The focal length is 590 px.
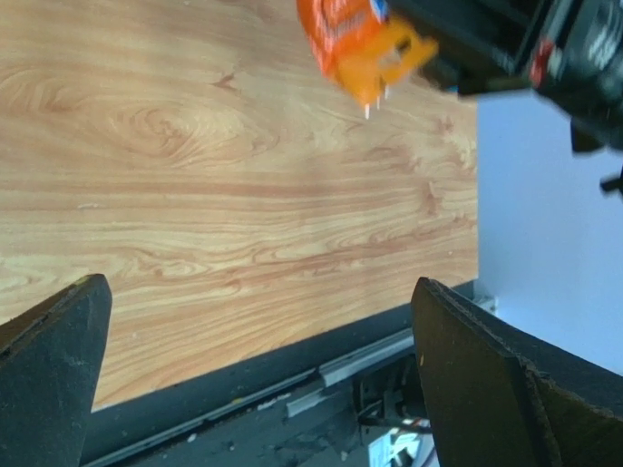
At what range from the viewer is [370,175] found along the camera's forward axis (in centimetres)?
59.0

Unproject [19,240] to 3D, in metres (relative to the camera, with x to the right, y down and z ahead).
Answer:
(-0.150, 0.004, 0.291)

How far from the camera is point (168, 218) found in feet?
1.223

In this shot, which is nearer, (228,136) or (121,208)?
(121,208)

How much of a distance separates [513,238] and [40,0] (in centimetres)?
72.5

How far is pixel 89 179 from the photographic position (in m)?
0.323

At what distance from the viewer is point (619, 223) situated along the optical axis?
0.794m

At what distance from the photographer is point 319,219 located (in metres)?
0.518

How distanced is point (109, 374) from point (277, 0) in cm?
30.7

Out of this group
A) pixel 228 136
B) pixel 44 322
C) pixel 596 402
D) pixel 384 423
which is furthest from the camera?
pixel 384 423

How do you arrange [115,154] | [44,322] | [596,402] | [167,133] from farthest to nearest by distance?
[167,133] → [115,154] → [44,322] → [596,402]

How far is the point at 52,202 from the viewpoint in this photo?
305 millimetres

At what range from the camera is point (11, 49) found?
28.3 centimetres

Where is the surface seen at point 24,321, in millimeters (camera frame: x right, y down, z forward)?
(-52, 16, 103)

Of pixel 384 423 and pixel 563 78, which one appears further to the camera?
pixel 384 423

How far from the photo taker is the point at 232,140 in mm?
422

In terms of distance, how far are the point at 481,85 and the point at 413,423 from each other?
17.16 inches

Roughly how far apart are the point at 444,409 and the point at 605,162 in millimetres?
769

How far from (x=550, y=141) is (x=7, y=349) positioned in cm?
83.5

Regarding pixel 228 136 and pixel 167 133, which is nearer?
pixel 167 133

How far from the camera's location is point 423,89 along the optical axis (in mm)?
686

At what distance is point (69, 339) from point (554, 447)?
8.5cm

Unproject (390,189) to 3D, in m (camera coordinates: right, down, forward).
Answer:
(0.081, -0.047, 0.624)
